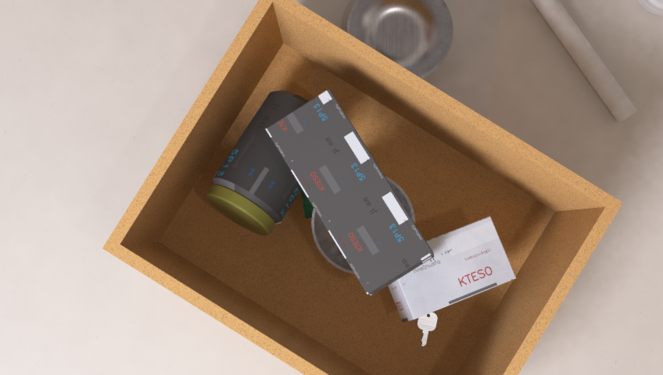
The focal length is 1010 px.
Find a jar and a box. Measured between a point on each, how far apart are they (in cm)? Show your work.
Jar: pixel (258, 172), depth ≈ 107.0 cm
Box: pixel (349, 193), depth ≈ 98.7 cm
Gap across the image ≈ 9.7 cm
Depth gap = 107.0 - 98.7 = 8.3 cm
Total distance = sqrt(gap across the image^2 + depth gap^2) = sqrt(9.7^2 + 8.3^2) = 12.8 cm
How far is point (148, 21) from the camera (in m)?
1.200
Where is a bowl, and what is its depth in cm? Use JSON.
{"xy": [404, 31], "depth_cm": 119.5}
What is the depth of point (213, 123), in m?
1.062
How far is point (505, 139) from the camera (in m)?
0.974
